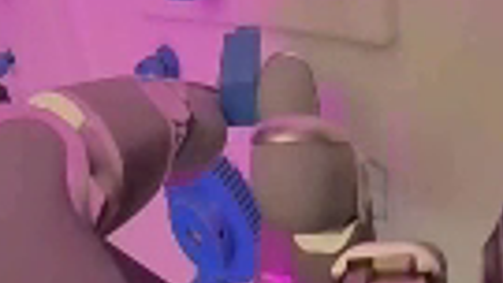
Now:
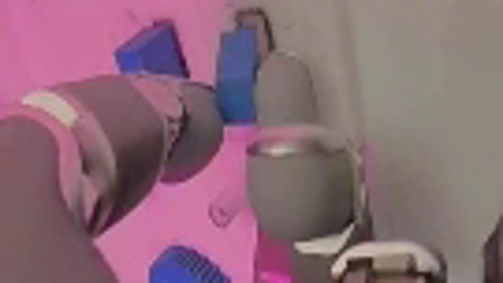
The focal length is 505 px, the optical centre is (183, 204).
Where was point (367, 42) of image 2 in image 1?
out of view
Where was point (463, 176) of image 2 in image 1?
[497, 77]
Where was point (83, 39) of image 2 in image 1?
out of view
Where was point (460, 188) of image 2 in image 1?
[492, 88]
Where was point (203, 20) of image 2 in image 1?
out of view
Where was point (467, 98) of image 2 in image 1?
out of view
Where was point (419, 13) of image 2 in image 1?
out of view
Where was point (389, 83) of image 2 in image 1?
out of view
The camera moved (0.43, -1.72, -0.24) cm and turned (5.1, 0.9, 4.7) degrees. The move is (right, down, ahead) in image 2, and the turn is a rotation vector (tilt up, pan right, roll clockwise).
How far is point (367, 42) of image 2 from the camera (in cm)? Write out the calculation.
Same point in image 1: out of view, so can't triangulate
Estimated depth: about 12.4 cm
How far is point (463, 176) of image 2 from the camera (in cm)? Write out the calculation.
Same point in image 1: (497, 77)
Lens distortion: too large to triangulate
Estimated depth: about 12.4 cm
